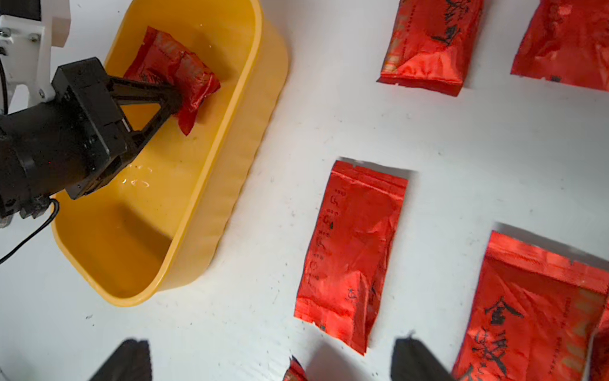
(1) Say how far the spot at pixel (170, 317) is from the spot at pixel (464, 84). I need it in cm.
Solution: 28.6
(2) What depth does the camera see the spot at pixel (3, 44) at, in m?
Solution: 0.236
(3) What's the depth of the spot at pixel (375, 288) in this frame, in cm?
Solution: 27.1
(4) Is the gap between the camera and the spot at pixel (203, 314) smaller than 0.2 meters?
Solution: no
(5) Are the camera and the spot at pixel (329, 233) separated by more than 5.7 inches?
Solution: yes
